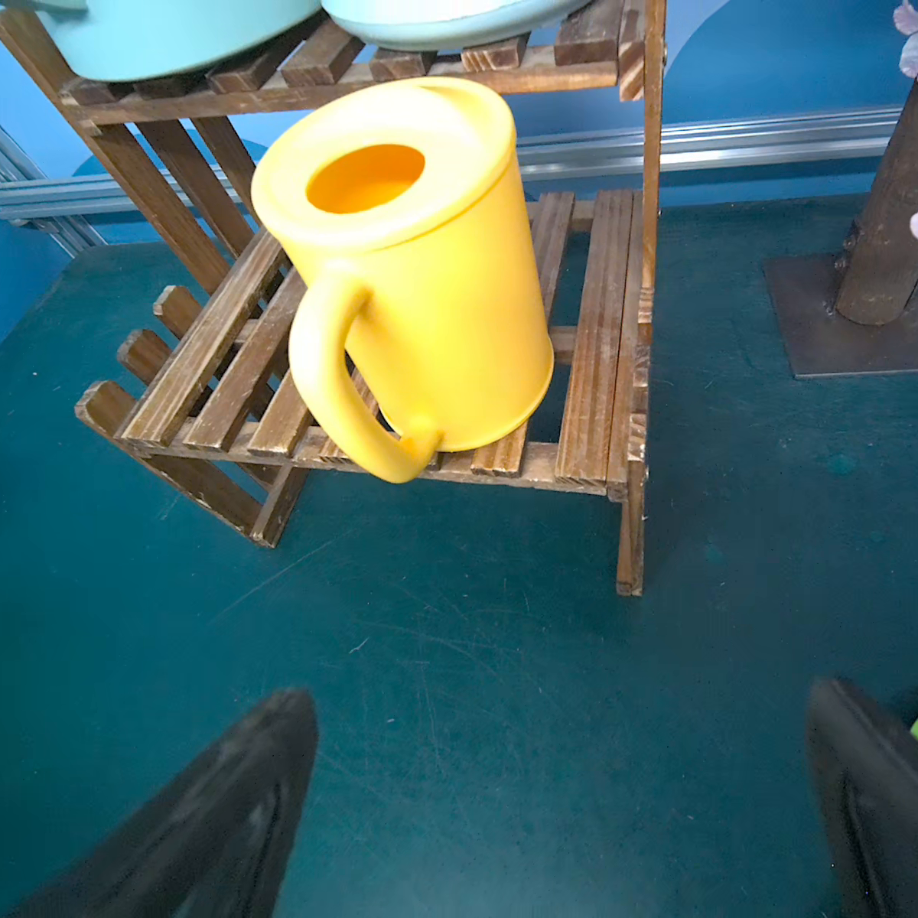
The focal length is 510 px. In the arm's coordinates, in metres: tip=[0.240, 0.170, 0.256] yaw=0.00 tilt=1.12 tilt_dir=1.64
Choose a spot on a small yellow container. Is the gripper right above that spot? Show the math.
Small yellow container: pixel (455, 358)
Going straight down, the gripper lands at: (612, 816)
Offset right in the image ≈ -0.043 m
Offset up in the image ≈ 0.130 m
Image right, in the arm's axes = (cos(yaw), sin(yaw)) = (cos(0.00), sin(0.00)) = (1.000, 0.000)
Image up, in the arm's axes = (-sin(yaw), cos(yaw)) = (0.000, 1.000)
Move = offset right × image right + offset up × image up = -0.043 × (1.000, 0.000) + 0.130 × (0.000, 1.000) = (-0.043, 0.130) m
Target = tip + move = (0.240, 0.170) + (-0.043, 0.130) = (0.197, 0.300) m
Length of the move = √((-0.043)² + 0.130²) = 0.137 m
Lined up (within 0.02 m)? 0.137 ≥ 0.02, so no
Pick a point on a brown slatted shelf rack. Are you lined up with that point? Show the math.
Brown slatted shelf rack: pixel (221, 409)
Going straight down, the gripper lands at: (612, 816)
Offset right in the image ≈ -0.201 m
Offset up in the image ≈ 0.170 m
Image right, in the arm's axes = (cos(yaw), sin(yaw)) = (cos(0.00), sin(0.00)) = (1.000, 0.000)
Image up, in the arm's axes = (-sin(yaw), cos(yaw)) = (0.000, 1.000)
Move = offset right × image right + offset up × image up = -0.201 × (1.000, 0.000) + 0.170 × (0.000, 1.000) = (-0.201, 0.170) m
Target = tip + move = (0.240, 0.170) + (-0.201, 0.170) = (0.039, 0.340) m
Length of the move = √((-0.201)² + 0.170²) = 0.263 m
Lined up (within 0.02 m)? 0.263 ≥ 0.02, so no
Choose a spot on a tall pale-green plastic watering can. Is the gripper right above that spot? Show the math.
Tall pale-green plastic watering can: pixel (118, 40)
Going straight down, the gripper lands at: (612, 816)
Offset right in the image ≈ -0.177 m
Offset up in the image ≈ 0.239 m
Image right, in the arm's axes = (cos(yaw), sin(yaw)) = (cos(0.00), sin(0.00)) = (1.000, 0.000)
Image up, in the arm's axes = (-sin(yaw), cos(yaw)) = (0.000, 1.000)
Move = offset right × image right + offset up × image up = -0.177 × (1.000, 0.000) + 0.239 × (0.000, 1.000) = (-0.177, 0.239) m
Target = tip + move = (0.240, 0.170) + (-0.177, 0.239) = (0.063, 0.409) m
Length of the move = √((-0.177)² + 0.239²) = 0.297 m
Lined up (within 0.02 m)? 0.297 ≥ 0.02, so no
